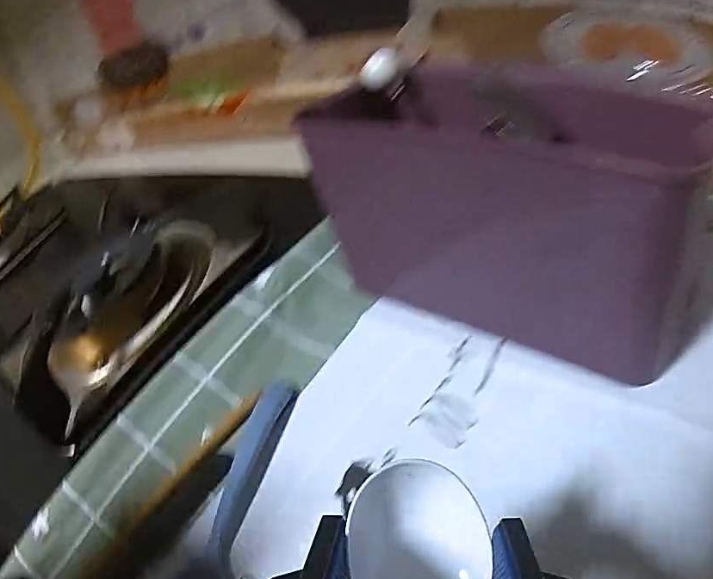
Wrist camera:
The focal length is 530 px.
farther from camera (the surface at 687,454 vs the surface at 48,413)	the surface at 48,413
the surface at 415,507 depth estimate	12.0 centimetres
distance from the surface at 175,363 to the surface at 45,277	33.0 centimetres
the surface at 45,277 camera range	50.4 centimetres
est. distance the surface at 687,454 to the surface at 661,215	9.8 centimetres
farther from viewpoint the surface at 661,215 vs the surface at 226,495	the surface at 226,495
the surface at 175,363 depth value	28.2 centimetres
